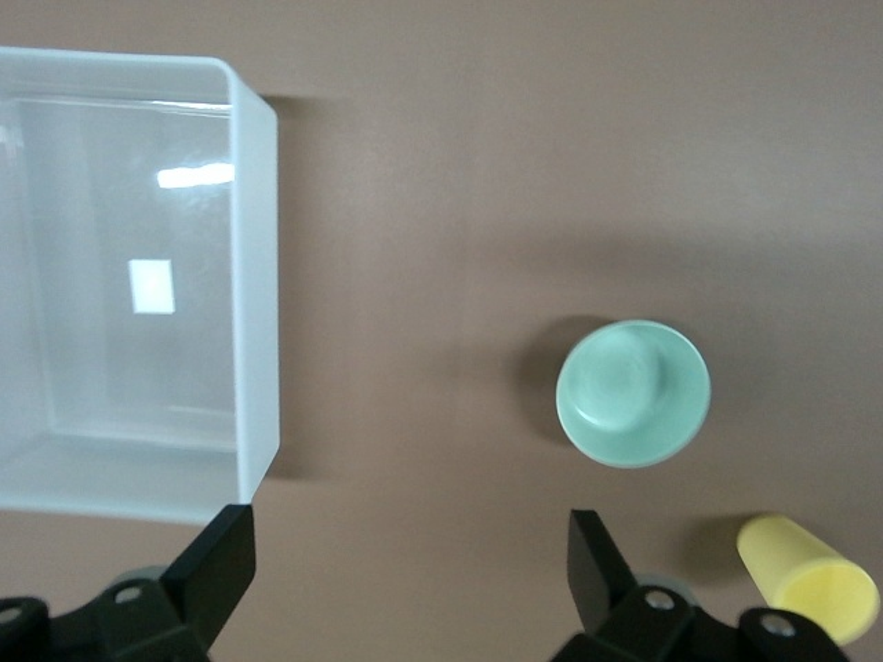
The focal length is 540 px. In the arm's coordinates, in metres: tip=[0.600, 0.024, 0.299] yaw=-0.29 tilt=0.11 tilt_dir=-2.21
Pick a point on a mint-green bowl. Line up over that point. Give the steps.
Mint-green bowl: at (632, 393)
Where the gripper would land: (447, 343)
Offset right in the image ~ 0.162 m
Offset up in the image ~ -0.046 m
Image right, in the arm's axes = (cos(yaw), sin(yaw)) = (cos(-0.29), sin(-0.29)) = (0.958, -0.286)
Image up, in the arm's axes = (-sin(yaw), cos(yaw)) = (0.286, 0.958)
Move = offset right * image right + offset up * image up = 0.162 * (0.958, -0.286) + (-0.046) * (0.286, 0.958) = (0.142, -0.090) m
New position = tip + move = (0.600, 0.024) + (0.142, -0.090) = (0.742, -0.066) m
Distance to move = sqrt(0.142**2 + (-0.090)**2) = 0.168 m
Lined up before moving (within 0.02 m)? 0.168 >= 0.02, so no
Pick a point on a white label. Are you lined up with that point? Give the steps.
White label: at (148, 275)
Where the gripper would land: (447, 343)
Offset right in the image ~ -0.257 m
Offset up in the image ~ 0.062 m
Image right, in the arm's axes = (cos(yaw), sin(yaw)) = (cos(-0.29), sin(-0.29)) = (0.958, -0.286)
Image up, in the arm's axes = (-sin(yaw), cos(yaw)) = (0.286, 0.958)
Move = offset right * image right + offset up * image up = -0.257 * (0.958, -0.286) + 0.062 * (0.286, 0.958) = (-0.228, 0.133) m
New position = tip + move = (0.600, 0.024) + (-0.228, 0.133) = (0.372, 0.157) m
Distance to move = sqrt((-0.228)**2 + 0.133**2) = 0.264 m
Lined up (within 0.02 m)? 0.264 >= 0.02, so no
